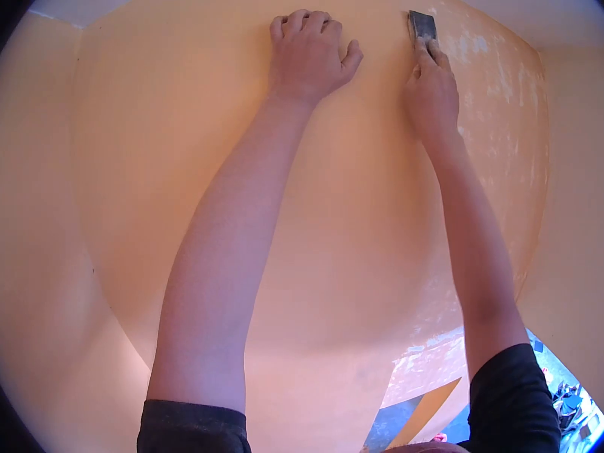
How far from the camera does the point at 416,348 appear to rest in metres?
0.432

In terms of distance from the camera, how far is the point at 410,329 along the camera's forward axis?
408 millimetres

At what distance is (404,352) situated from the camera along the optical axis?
1.411 ft

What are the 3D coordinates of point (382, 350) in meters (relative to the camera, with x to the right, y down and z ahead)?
(0.166, 0.266, 0.423)

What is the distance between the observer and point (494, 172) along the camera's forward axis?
0.308m

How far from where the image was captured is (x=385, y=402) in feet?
2.024

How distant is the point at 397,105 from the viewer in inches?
10.32

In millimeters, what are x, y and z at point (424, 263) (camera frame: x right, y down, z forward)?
(212, 66, 362)

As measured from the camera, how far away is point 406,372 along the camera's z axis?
554 mm

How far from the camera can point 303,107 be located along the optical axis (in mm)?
213

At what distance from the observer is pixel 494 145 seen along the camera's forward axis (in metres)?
0.293
